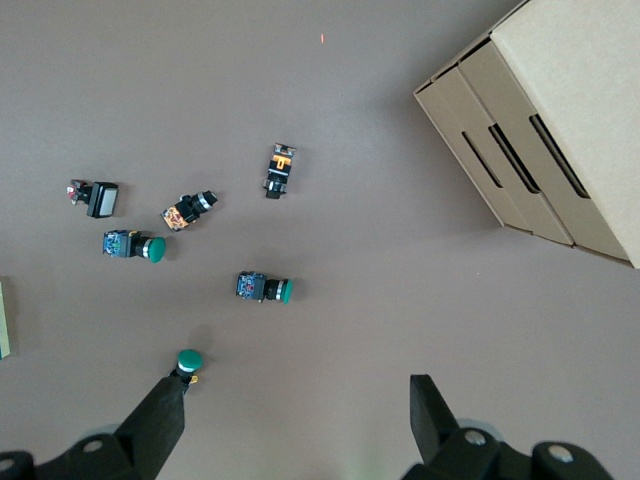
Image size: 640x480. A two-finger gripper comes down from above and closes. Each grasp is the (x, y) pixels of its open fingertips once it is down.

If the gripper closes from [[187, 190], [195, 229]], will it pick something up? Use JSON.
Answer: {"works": true}

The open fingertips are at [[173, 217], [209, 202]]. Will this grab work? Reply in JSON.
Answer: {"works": false, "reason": "too_narrow"}

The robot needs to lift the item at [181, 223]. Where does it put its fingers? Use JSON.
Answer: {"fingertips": [[179, 191], [204, 223]]}

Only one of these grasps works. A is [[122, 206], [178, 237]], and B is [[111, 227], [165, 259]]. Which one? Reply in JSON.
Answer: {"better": "B", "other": "slips"}

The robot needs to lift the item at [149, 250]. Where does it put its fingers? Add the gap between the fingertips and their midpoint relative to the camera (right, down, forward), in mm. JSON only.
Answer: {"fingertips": [[136, 261], [139, 224]], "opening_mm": 57, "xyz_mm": [-272, 2, 567]}

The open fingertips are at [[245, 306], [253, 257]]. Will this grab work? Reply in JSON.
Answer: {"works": true}

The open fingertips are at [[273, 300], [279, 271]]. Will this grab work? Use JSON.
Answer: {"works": true}

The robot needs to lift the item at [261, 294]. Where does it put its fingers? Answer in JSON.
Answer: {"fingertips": [[262, 302], [268, 267]]}

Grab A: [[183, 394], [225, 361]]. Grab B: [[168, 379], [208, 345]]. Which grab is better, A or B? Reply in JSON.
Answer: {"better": "B", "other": "slips"}

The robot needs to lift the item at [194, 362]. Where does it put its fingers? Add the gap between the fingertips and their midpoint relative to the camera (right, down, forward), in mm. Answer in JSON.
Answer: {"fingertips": [[173, 358], [205, 370]], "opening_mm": 52, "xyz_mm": [-208, 193, 605]}

